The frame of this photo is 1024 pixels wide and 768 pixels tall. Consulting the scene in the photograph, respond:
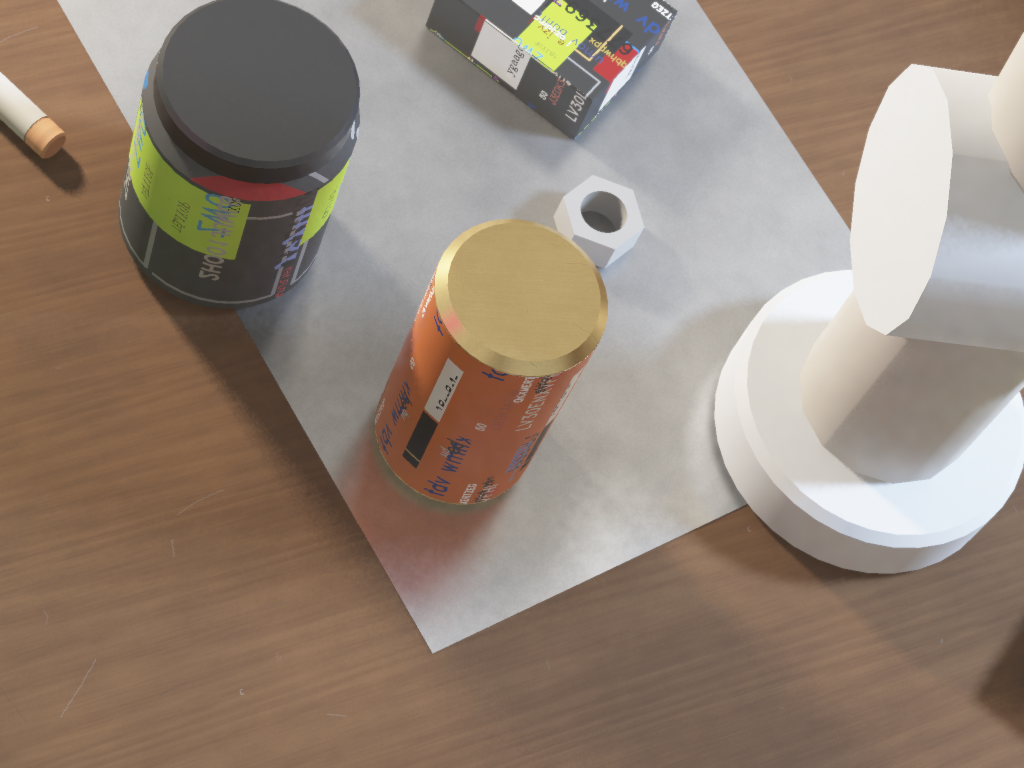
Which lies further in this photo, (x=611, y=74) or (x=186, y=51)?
(x=611, y=74)

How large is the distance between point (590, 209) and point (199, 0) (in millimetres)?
193

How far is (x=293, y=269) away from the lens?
1035 mm

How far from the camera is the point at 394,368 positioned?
1006 mm

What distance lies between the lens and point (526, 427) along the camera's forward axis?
0.973 m

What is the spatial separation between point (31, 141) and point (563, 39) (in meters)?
0.233

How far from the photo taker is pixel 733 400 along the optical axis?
1.054 m

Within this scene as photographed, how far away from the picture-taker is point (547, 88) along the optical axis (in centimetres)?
111.3

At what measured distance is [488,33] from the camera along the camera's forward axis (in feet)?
3.648

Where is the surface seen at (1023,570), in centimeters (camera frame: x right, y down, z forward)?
(21.6, 7.9, 108.3)

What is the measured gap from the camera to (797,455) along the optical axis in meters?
1.041

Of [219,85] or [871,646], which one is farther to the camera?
[871,646]

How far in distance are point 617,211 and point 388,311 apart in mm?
113

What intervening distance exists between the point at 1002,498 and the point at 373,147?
30.4 cm

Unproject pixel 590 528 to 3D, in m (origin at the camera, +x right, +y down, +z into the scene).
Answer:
(0.032, 0.059, 1.043)

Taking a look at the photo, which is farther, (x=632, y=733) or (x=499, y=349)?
(x=632, y=733)

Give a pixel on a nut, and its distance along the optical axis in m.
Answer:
(608,205), 1.107 m

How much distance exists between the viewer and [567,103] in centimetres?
111.2
